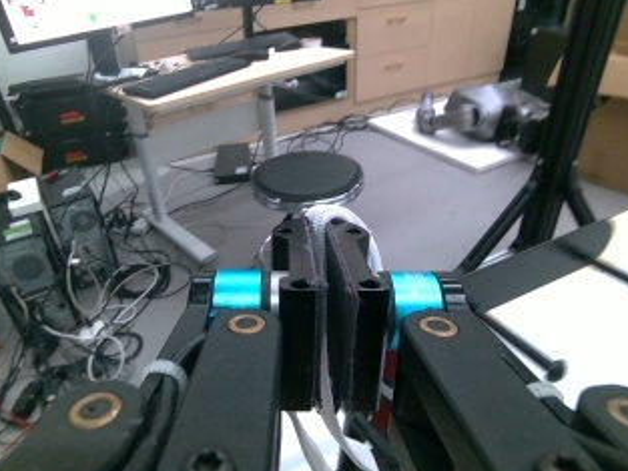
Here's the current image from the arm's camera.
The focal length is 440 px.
<question>What distance is pixel <271, 181> from the camera at?
A: 7.4 feet B: 4.0 feet</question>
<answer>B</answer>
<question>Which one's nearer, pixel <504, 97> or pixel <578, 387>?
A: pixel <504, 97> B: pixel <578, 387></question>
<answer>B</answer>
<question>I wonder if pixel <574, 127> is further away from the camera than pixel <117, 147>.
A: Yes B: No</question>
<answer>B</answer>
<question>Pixel <127, 129> is how far from the camera?
A: 20.5 feet B: 32.4 feet C: 8.2 feet D: 13.0 feet</question>
<answer>C</answer>
<question>From where this photo was taken, how far away is pixel <287, 205>?
A: 3.8 feet B: 6.7 feet</question>
<answer>A</answer>
<question>How far from pixel <574, 127> is pixel <271, 181>?
A: 6.0 feet B: 2.9 feet</question>
<answer>B</answer>
